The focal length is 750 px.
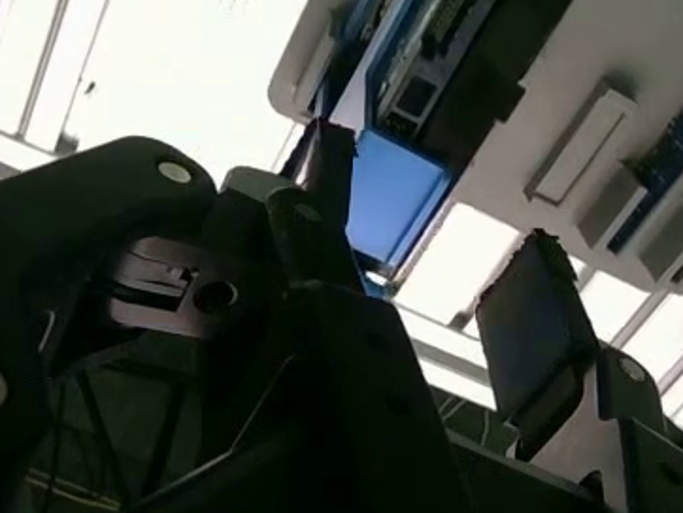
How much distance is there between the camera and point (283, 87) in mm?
303

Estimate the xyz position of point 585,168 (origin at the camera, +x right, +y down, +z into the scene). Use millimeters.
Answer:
(101, -36, 306)

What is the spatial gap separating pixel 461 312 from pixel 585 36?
0.143m

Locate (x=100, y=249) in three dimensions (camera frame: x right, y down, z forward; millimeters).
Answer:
(-28, -1, 89)

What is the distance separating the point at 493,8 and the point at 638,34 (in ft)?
0.563

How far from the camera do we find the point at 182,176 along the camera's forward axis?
10.5 cm

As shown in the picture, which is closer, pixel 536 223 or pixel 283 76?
pixel 283 76

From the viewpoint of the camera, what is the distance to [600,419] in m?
0.104

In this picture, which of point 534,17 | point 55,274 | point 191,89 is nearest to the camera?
point 55,274

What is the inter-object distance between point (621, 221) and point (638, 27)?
77 mm

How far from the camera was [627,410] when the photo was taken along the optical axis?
0.106 m

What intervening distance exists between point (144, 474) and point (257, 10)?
3.601 ft

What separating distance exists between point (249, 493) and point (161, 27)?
0.855 ft

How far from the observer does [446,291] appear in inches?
14.10

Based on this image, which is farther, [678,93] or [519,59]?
[678,93]

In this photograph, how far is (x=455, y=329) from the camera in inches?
14.57

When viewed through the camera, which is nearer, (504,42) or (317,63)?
(504,42)

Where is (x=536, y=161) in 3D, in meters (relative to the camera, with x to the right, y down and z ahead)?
(0.083, -0.040, 0.313)

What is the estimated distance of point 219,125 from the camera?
319 mm

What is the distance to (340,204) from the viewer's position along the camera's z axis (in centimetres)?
11.9

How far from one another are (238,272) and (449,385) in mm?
298

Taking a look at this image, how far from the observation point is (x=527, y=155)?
312 mm

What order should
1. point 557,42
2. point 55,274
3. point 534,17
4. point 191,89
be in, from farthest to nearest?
point 191,89 > point 557,42 > point 534,17 > point 55,274
